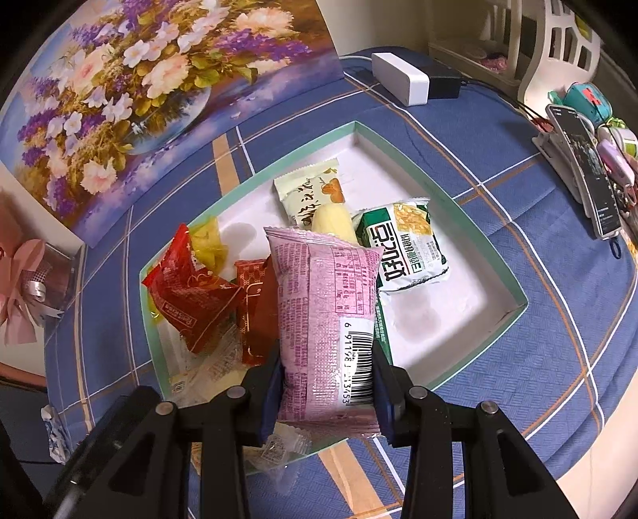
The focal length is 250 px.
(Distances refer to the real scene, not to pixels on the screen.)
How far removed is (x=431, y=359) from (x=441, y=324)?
27 mm

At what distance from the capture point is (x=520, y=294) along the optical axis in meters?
0.13

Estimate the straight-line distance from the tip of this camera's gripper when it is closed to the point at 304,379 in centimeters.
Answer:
3.9

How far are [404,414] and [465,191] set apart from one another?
209 mm

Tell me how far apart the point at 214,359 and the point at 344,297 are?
126 millimetres

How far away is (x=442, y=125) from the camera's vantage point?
0.730 ft

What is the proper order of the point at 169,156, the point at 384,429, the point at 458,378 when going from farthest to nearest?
the point at 169,156, the point at 458,378, the point at 384,429

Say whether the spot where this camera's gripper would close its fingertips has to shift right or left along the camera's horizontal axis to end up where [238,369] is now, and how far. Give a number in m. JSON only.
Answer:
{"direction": "left", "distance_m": 0.059}

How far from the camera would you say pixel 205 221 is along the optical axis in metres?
0.22

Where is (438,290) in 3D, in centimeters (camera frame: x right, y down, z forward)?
(8.8, 0.7, 17.2)

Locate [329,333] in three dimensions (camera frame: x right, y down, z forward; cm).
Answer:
(0.3, 2.2, 9.7)

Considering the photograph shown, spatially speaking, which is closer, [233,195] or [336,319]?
[336,319]

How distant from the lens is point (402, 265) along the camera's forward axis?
0.16 meters

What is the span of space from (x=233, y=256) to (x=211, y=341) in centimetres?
8.7

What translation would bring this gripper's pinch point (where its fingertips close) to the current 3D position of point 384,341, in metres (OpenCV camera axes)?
(0.038, 0.002, 0.016)

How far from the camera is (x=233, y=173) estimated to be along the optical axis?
27.2 centimetres

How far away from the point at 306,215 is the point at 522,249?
0.639 ft

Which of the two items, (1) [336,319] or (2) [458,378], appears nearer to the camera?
(1) [336,319]

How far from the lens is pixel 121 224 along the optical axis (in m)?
0.33

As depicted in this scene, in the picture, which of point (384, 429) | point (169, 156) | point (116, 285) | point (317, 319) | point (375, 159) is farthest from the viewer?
point (169, 156)

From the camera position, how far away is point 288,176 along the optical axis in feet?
0.74

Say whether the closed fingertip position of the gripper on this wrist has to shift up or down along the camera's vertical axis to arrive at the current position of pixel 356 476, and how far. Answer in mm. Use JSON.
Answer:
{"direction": "down", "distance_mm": 115}

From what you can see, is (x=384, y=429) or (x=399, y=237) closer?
(x=384, y=429)

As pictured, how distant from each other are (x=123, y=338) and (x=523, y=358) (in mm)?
440

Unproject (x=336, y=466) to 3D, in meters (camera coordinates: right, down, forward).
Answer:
(0.011, 0.144, 0.149)

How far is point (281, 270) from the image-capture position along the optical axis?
112 millimetres

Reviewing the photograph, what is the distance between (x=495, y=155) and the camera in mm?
195
